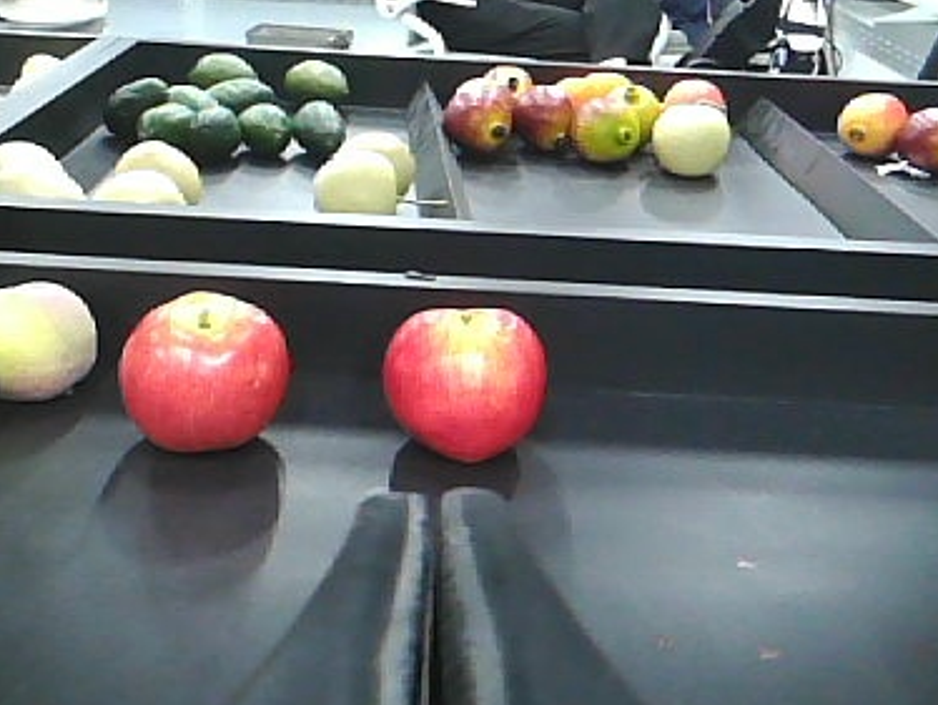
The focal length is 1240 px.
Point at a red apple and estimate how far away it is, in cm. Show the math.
Location: (462, 370)
Endpoints: (384, 386), (545, 386)
Span in pixels = 545 − 384 = 161 px
Physical span ≈ 9.5 cm
Distance = focal length × physical span ÷ span in pixels = 1240 × 9.5 ÷ 161 = 73.2 cm
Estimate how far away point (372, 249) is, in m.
0.937
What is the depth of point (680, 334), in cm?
83.8
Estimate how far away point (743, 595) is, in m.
0.629
